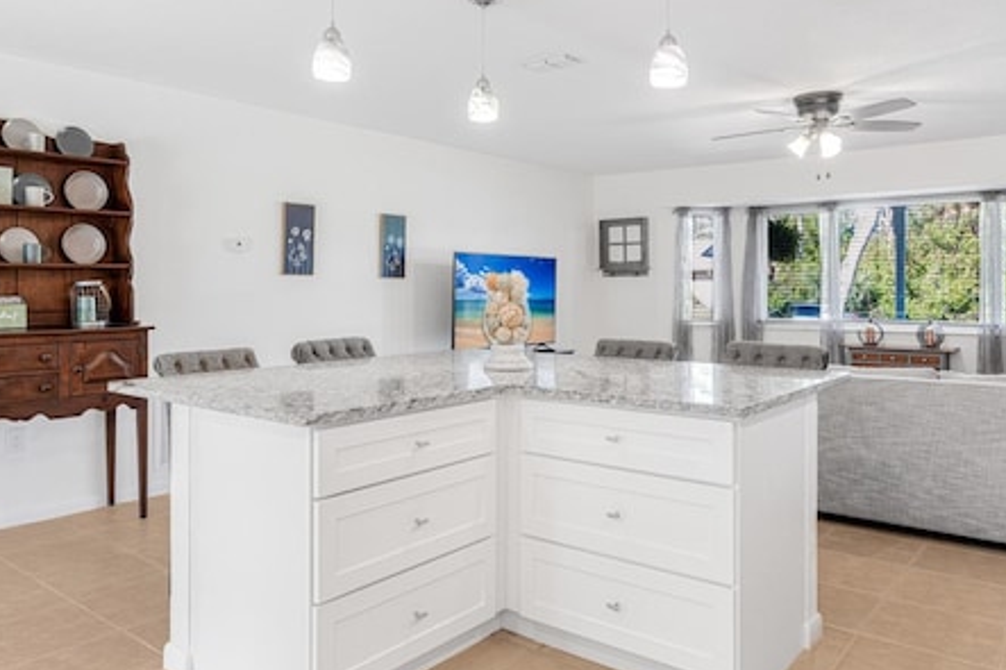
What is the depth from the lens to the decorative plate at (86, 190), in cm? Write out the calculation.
Opposite edges: (62, 190), (109, 190)
Physical size parallel to the image plane ≈ 24.9 cm
Apparent size = 109 − 62 = 47 px
Focal length ≈ 780 px
Depth = focal length × physical size ÷ apparent size = 780 × 24.9 ÷ 47 = 413.2 cm
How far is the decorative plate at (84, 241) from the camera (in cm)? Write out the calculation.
Opposite edges: (60, 244), (107, 244)
Physical size parallel to the image plane ≈ 25.2 cm
Apparent size = 107 − 60 = 47 px
Depth = focal length × physical size ÷ apparent size = 780 × 25.2 ÷ 47 = 418.2 cm
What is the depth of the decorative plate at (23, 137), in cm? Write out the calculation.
Opposite edges: (0, 136), (46, 136)
Physical size parallel to the image plane ≈ 22.9 cm
Apparent size = 46 − 0 = 46 px
Depth = focal length × physical size ÷ apparent size = 780 × 22.9 ÷ 46 = 388.3 cm
